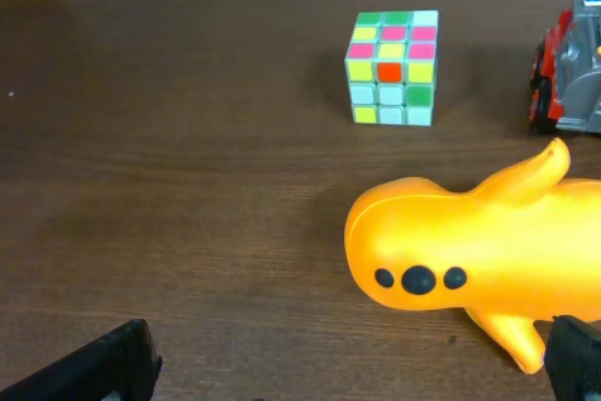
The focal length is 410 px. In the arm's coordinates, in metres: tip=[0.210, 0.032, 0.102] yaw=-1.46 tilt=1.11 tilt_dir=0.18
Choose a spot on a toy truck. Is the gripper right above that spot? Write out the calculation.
Toy truck: at (597, 85)
Where the gripper would land: below the image
Gap right in the image ~ 0.123 m
Gap up in the image ~ 0.149 m
Image right, in the arm's axes = (cos(yaw), sin(yaw)) = (cos(-1.46), sin(-1.46)) = (0.111, -0.994)
Image up, in the arm's axes = (-sin(yaw), cos(yaw)) = (0.994, 0.111)
Move = gap right * image right + gap up * image up = 0.123 * (0.111, -0.994) + 0.149 * (0.994, 0.111) = (0.162, -0.106) m
Goal = tip + move = (0.210, 0.032) + (0.162, -0.106) = (0.372, -0.074) m
Distance to move = sqrt(0.162**2 + (-0.106)**2) = 0.194 m
Lined up (within 0.02 m)? 0.194 >= 0.02, so no
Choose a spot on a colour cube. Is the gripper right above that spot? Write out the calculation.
Colour cube: at (395, 36)
Where the gripper would land: below the image
Gap right in the image ~ 0.018 m
Gap up in the image ~ 0.214 m
Image right, in the arm's axes = (cos(yaw), sin(yaw)) = (cos(-1.46), sin(-1.46)) = (0.111, -0.994)
Image up, in the arm's axes = (-sin(yaw), cos(yaw)) = (0.994, 0.111)
Move = gap right * image right + gap up * image up = 0.018 * (0.111, -0.994) + 0.214 * (0.994, 0.111) = (0.215, 0.006) m
Goal = tip + move = (0.210, 0.032) + (0.215, 0.006) = (0.425, 0.038) m
Distance to move = sqrt(0.215**2 + 0.006**2) = 0.215 m
Lined up (within 0.02 m)? 0.215 >= 0.02, so no
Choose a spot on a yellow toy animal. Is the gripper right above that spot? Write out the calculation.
Yellow toy animal: at (529, 249)
Where the gripper would land: below the image
Gap right in the image ~ 0.064 m
Gap up in the image ~ 0.052 m
Image right, in the arm's axes = (cos(yaw), sin(yaw)) = (cos(-1.46), sin(-1.46)) = (0.111, -0.994)
Image up, in the arm's axes = (-sin(yaw), cos(yaw)) = (0.994, 0.111)
Move = gap right * image right + gap up * image up = 0.064 * (0.111, -0.994) + 0.052 * (0.994, 0.111) = (0.059, -0.058) m
Goal = tip + move = (0.210, 0.032) + (0.059, -0.058) = (0.269, -0.026) m
Distance to move = sqrt(0.059**2 + (-0.058)**2) = 0.083 m
Lined up (within 0.02 m)? 0.083 >= 0.02, so no
